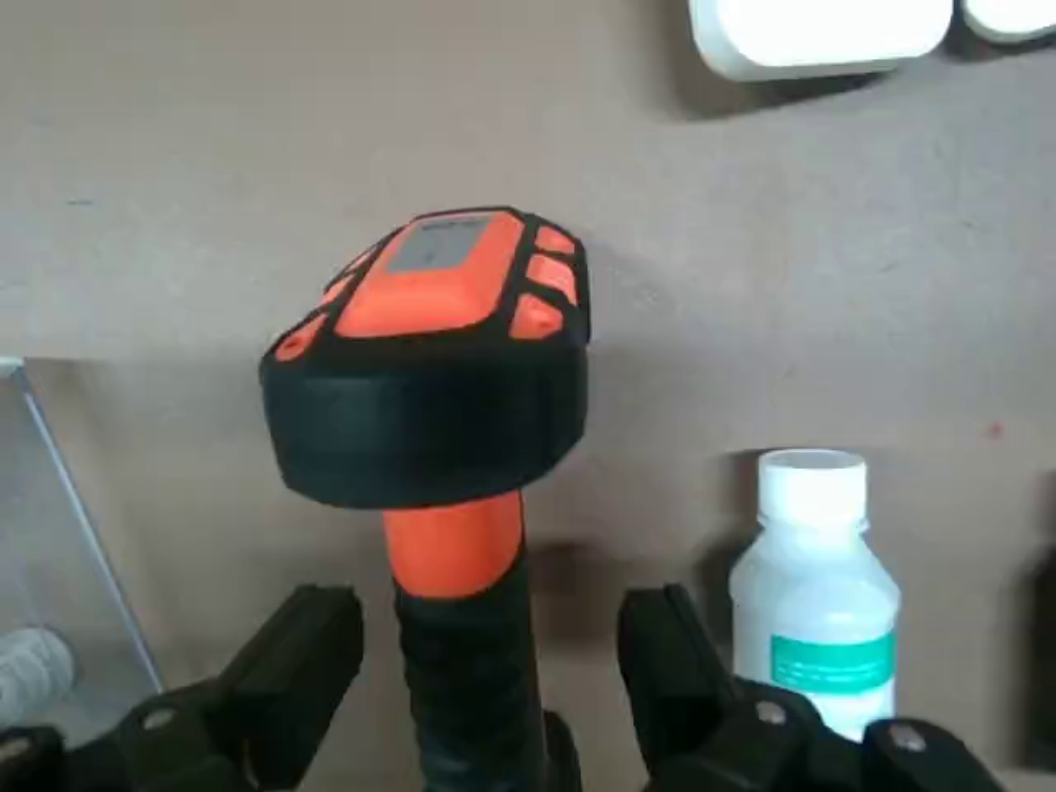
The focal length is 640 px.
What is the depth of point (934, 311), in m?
0.195
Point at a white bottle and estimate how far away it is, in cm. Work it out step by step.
Location: (815, 601)
Edge pixels: (731, 588), (899, 598)
Size in the image = sqrt((899 - 731)^2 + (598 - 588)^2) = 168 px
Real size: about 4.4 cm
Distance from the camera = focal length * real size / size in the image = 640 * 4.4 / 168 = 16.8 cm
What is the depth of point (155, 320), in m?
0.215
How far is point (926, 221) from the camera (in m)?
0.191
